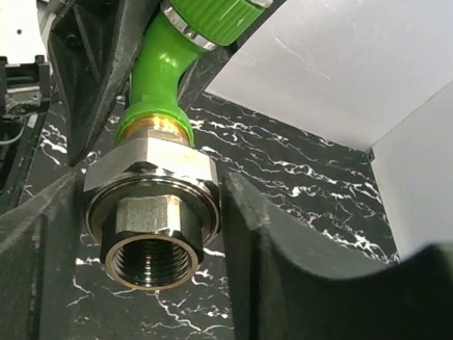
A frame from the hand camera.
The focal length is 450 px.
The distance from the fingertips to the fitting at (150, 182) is 0.033 m.
